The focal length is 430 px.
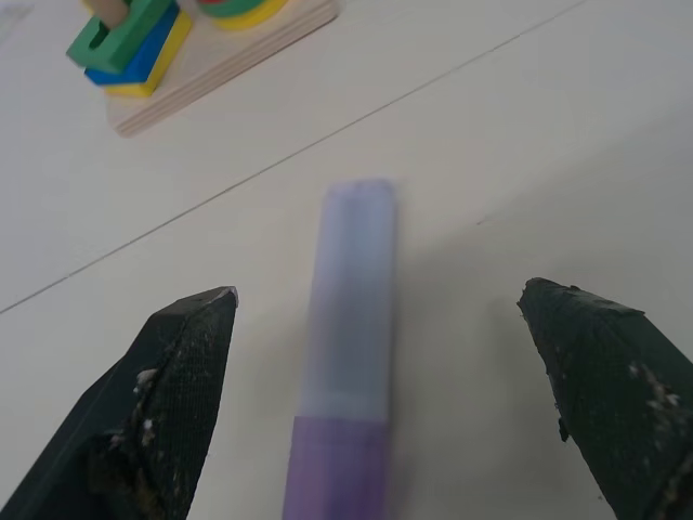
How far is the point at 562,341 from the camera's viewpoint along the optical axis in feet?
0.274

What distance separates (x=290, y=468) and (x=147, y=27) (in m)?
0.229

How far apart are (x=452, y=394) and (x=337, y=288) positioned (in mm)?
51

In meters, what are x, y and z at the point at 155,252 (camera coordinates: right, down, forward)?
(-0.087, -0.004, 0.194)

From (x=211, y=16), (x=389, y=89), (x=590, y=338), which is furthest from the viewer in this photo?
(x=211, y=16)

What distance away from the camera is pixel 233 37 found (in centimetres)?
22.8

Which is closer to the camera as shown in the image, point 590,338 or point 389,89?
point 590,338

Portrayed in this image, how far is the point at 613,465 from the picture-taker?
69 mm

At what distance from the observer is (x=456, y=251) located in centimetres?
14.2

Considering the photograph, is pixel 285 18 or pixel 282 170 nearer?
pixel 282 170

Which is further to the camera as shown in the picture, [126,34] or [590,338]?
[126,34]

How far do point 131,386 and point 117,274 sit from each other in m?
0.156

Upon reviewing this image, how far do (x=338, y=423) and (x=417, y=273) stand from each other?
0.054m

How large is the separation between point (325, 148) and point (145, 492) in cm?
15.0

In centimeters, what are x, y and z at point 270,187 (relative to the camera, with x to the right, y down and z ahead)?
(-3.3, -3.2, 18.5)

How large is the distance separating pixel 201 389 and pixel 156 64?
0.217 metres

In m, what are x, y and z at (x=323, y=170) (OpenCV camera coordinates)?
(-0.009, -0.038, 0.178)

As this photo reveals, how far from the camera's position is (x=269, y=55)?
0.224 meters

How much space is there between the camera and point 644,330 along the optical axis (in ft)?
0.225

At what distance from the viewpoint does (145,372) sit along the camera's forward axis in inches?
2.50

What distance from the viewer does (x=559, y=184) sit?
14.1cm

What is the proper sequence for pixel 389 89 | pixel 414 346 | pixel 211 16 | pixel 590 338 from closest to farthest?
1. pixel 590 338
2. pixel 414 346
3. pixel 389 89
4. pixel 211 16

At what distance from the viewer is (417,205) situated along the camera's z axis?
15.4 centimetres
